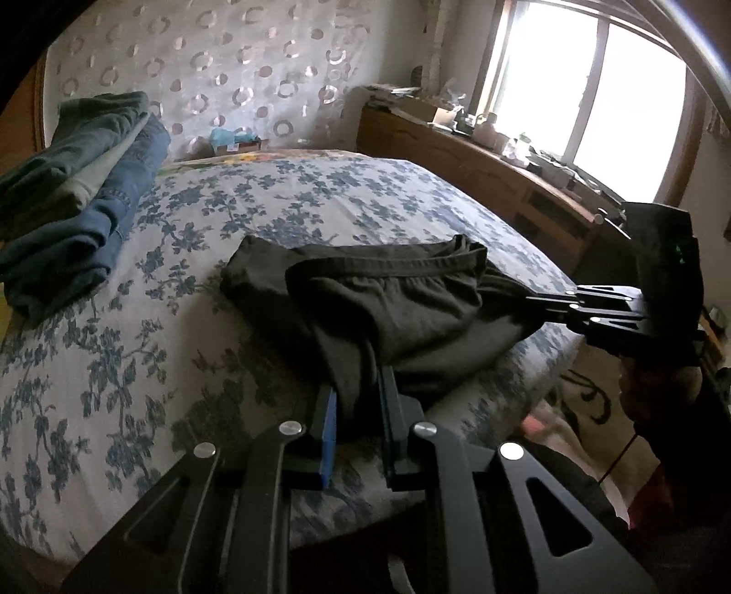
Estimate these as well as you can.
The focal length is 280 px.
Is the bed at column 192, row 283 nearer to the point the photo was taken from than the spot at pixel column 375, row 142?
yes

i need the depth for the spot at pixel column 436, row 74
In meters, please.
1.447 meters

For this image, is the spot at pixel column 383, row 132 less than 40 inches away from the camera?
no

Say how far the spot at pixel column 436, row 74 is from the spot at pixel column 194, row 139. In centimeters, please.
172.0 centimeters

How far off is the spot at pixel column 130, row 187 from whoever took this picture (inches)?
6.8 inches

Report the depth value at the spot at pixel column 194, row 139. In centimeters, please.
136.7 centimeters

